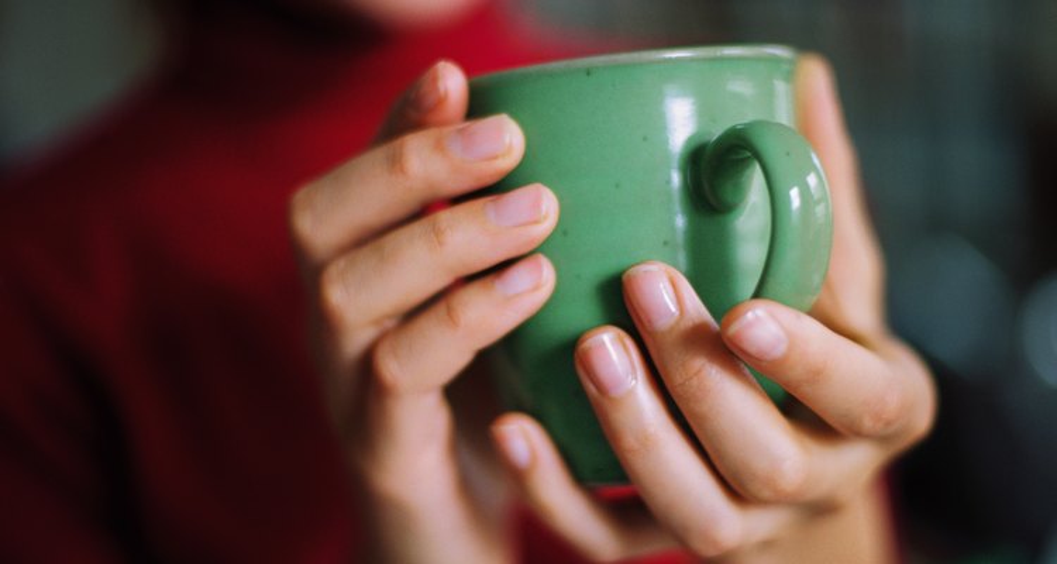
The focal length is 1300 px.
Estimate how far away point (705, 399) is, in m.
0.346
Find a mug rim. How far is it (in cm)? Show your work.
Location: (647, 58)
Opposite edges: (470, 81), (791, 47)
Apparent size = sqrt((791 - 470)^2 + (81 - 47)^2) = 323 px
Actual size: about 8.4 cm
Depth = focal length * actual size / apparent size = 1300 * 8.4 / 323 = 33.8 cm
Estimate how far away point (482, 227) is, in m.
0.353
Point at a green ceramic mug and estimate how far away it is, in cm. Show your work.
Location: (656, 202)
Opposite edges: (533, 413), (749, 45)
Apparent size = sqrt((749 - 533)^2 + (413 - 45)^2) = 427 px
Actual size: about 11.3 cm
Depth = focal length * actual size / apparent size = 1300 * 11.3 / 427 = 34.4 cm
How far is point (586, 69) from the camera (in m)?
0.336
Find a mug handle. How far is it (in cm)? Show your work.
Location: (787, 209)
Opposite edges: (747, 124), (784, 398)
Apparent size = sqrt((784 - 747)^2 + (398 - 124)^2) = 276 px
Actual size: about 6.9 cm
Depth = focal length * actual size / apparent size = 1300 * 6.9 / 276 = 32.5 cm
